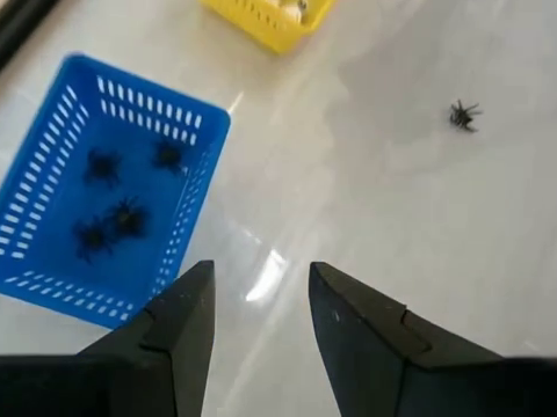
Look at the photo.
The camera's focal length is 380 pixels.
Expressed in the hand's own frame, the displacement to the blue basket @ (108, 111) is 10.3 cm to the left, 3.0 cm up and 19.7 cm forward.
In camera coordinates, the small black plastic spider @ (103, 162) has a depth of 28.3 cm.
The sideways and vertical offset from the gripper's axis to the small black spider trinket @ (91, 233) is 11.1 cm to the left and 5.2 cm down.
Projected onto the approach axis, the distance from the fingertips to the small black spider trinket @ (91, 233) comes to 15.5 cm.
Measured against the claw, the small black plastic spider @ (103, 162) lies left.
